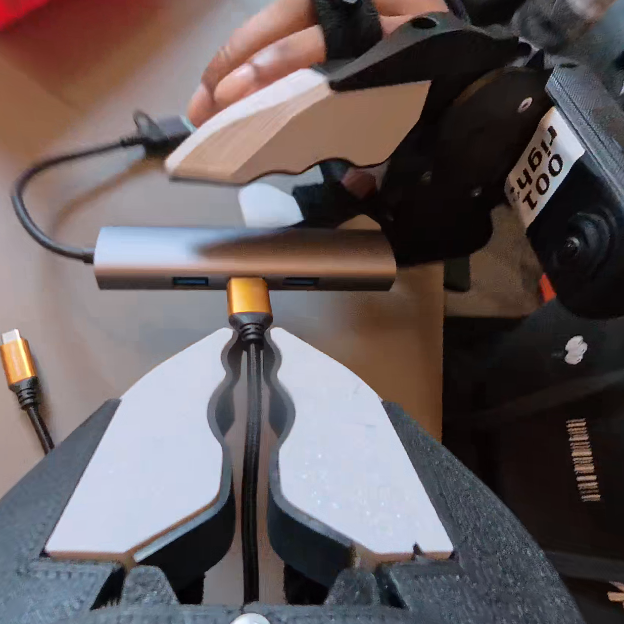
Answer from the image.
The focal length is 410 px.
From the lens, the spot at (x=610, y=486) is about 247 mm away.
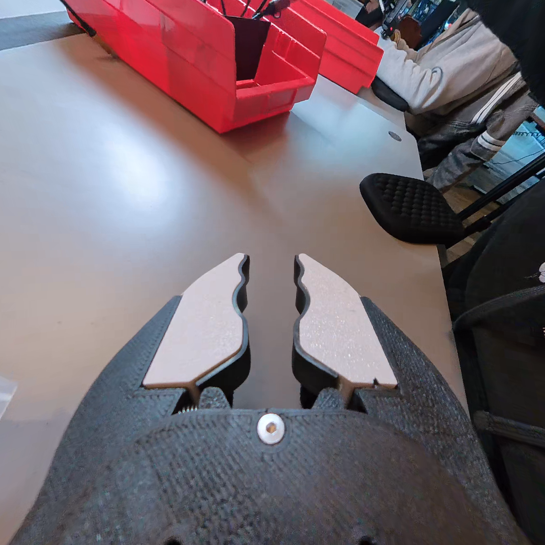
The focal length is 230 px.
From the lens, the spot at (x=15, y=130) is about 194 mm away.
